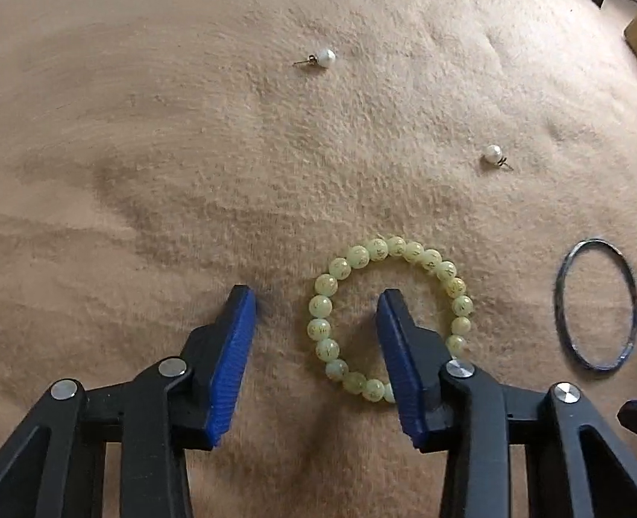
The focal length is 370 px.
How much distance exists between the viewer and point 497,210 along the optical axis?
0.148 m

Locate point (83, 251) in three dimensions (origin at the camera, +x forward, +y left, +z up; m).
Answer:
(0.115, 0.084, 0.000)

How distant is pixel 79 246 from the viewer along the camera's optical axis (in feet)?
0.376

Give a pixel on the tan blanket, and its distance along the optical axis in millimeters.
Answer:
(130, 160), 126 millimeters

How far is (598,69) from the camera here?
8.13 inches

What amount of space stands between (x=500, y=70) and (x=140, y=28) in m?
0.200

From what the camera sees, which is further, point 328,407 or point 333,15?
point 333,15

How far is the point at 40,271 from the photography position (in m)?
0.109

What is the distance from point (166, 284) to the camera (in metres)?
0.118

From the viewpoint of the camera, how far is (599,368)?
0.443ft

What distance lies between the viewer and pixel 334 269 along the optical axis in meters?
0.127

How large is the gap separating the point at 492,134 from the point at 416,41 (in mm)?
66

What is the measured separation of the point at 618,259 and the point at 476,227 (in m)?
0.101

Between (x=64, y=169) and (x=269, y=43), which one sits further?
(x=269, y=43)

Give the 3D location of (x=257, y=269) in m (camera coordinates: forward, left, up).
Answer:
(0.125, 0.021, -0.004)

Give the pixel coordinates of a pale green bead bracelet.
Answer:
[320,306]

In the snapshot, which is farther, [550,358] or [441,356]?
[550,358]

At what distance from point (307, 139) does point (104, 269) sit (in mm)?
92

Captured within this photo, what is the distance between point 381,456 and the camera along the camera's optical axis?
0.114 meters
